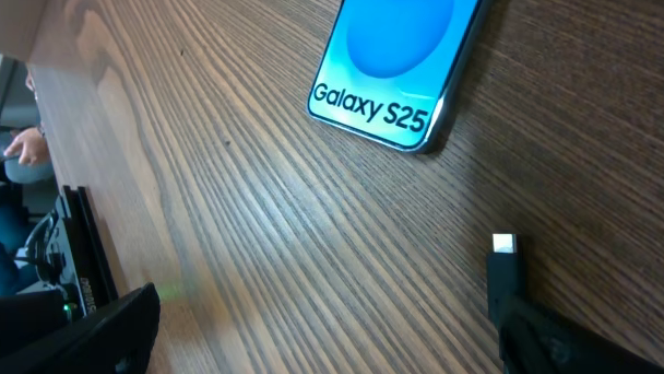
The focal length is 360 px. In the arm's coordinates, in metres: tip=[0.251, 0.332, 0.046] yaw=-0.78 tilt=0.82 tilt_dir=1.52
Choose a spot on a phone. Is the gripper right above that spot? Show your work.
Phone: pixel (406, 24)
Going straight down, the gripper lands at: (414, 282)
Error right in the picture ≈ 0.005 m, ignoring height (the point only appears left of the landing spot because of the viewpoint)
Error up in the picture ≈ 0.105 m
Picture right, in the arm's axes = (cos(yaw), sin(yaw)) = (cos(-0.78), sin(-0.78)) = (0.711, -0.703)
Picture up, in the arm's axes = (-sin(yaw), cos(yaw)) = (0.703, 0.711)
Move = error right * picture right + error up * picture up = 0.005 * (0.711, -0.703) + 0.105 * (0.703, 0.711) = (0.077, 0.071) m
New position = tip + move = (0.251, 0.332) + (0.077, 0.071) = (0.328, 0.403) m
Length of the move = sqrt(0.077^2 + 0.071^2) = 0.105 m
Lined up (within 0.02 m)? 0.105 >= 0.02, so no
